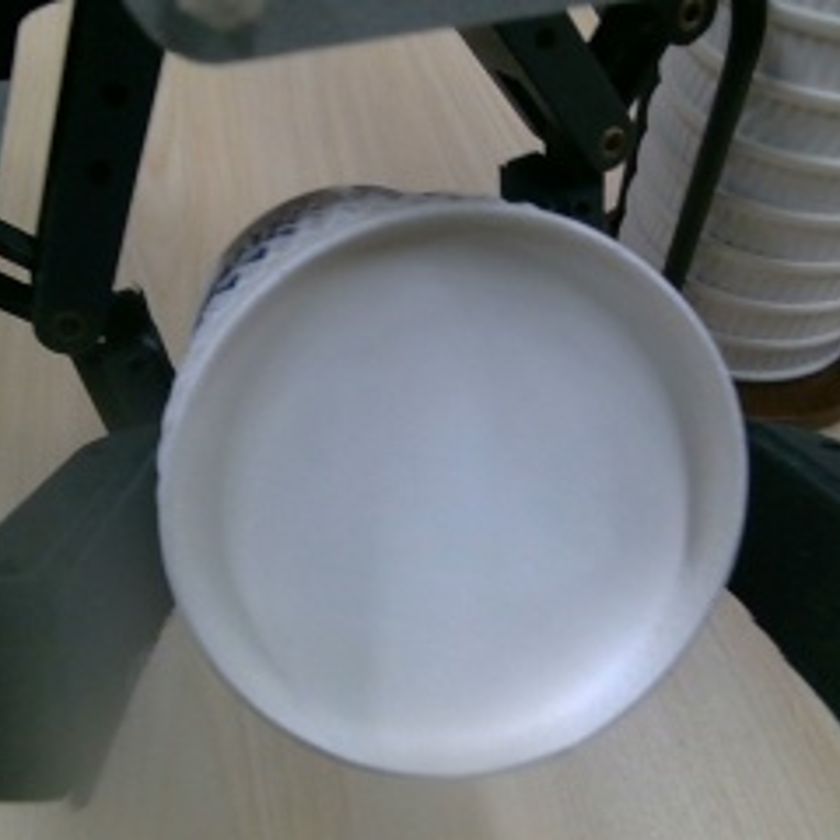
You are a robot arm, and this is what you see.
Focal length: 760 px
(1) For my lab report, what is the width of the cup located at x=453, y=449?
Solution: 5.4 cm
